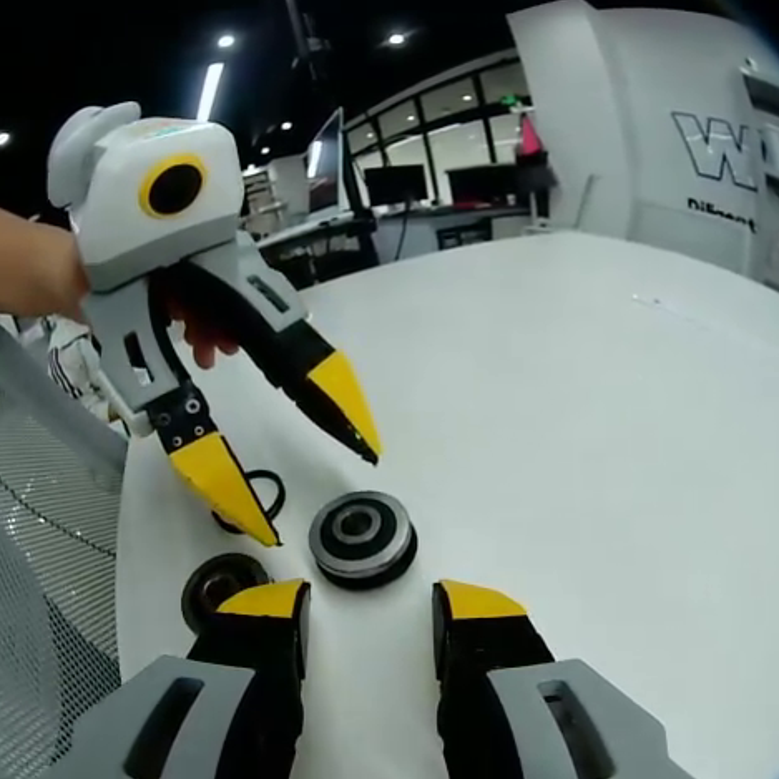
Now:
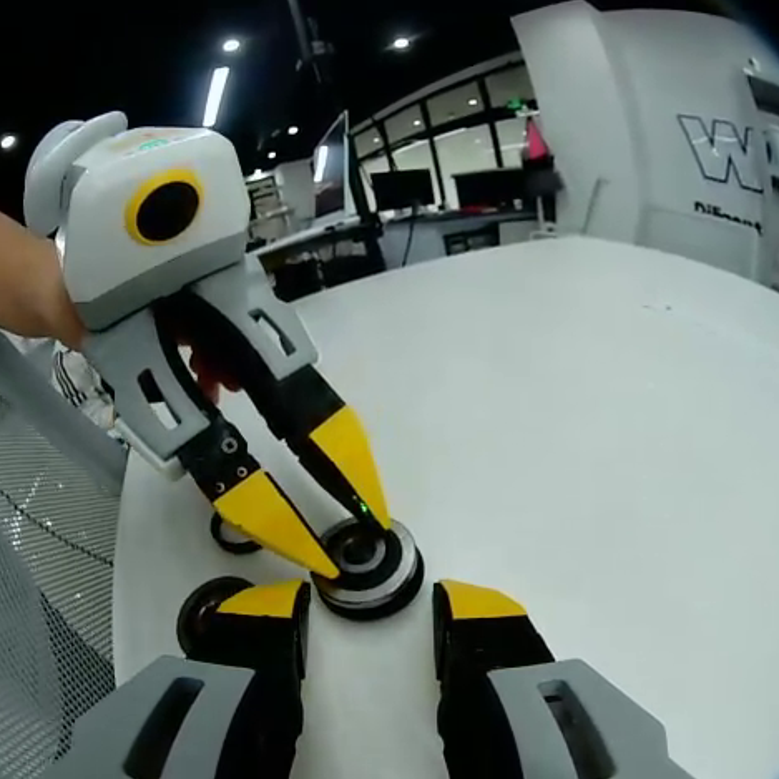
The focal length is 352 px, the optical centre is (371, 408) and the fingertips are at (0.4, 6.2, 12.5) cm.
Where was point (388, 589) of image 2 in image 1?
[382, 559]
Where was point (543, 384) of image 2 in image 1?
[533, 374]
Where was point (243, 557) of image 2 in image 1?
[238, 536]
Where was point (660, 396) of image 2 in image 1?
[648, 386]
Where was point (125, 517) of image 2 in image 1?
[127, 506]
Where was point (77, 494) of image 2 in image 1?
[78, 484]
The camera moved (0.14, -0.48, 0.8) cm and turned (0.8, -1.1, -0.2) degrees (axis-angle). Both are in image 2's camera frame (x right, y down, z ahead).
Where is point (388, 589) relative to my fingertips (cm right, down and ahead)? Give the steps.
Same point in image 1: (382, 559)
Lens distortion: too large to triangulate
Depth by eye ≈ 11.1 cm
Right of the camera ≈ 0.6 cm
Down from the camera ≈ 6.3 cm
Offset = (right, down, depth) − fingertips = (0.6, 6.3, 11.1) − (0.4, 6.2, 12.5) = (0.2, 0.1, -1.4) cm
Between the fingers? yes
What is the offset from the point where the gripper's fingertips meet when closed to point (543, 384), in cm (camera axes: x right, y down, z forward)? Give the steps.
Same point in image 1: (533, 374)
Lens distortion: too large to triangulate
Depth by eye ≈ 22.6 cm
Right of the camera ≈ 12.1 cm
Down from the camera ≈ -1.7 cm
Offset = (right, down, depth) − fingertips = (12.1, -1.7, 22.6) − (0.4, 6.2, 12.5) = (11.7, -7.9, 10.1) cm
Between the fingers? no
